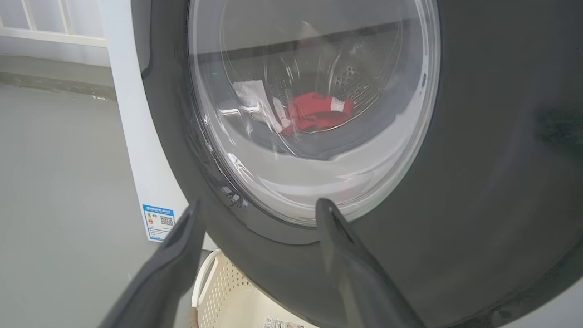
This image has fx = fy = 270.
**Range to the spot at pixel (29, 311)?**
450 mm

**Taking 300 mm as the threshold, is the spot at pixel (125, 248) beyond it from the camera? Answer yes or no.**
Yes

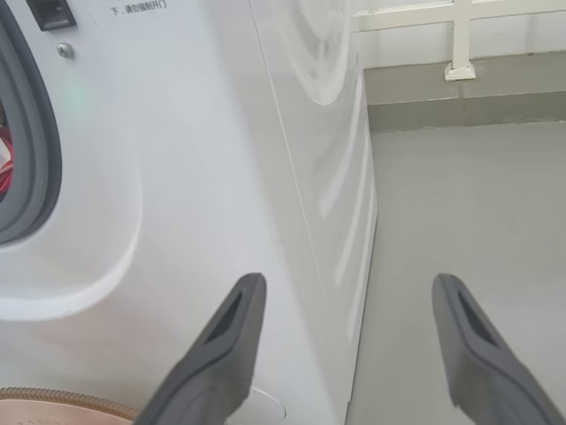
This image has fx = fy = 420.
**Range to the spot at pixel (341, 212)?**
468 mm

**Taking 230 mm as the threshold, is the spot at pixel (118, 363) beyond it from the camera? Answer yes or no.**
Yes

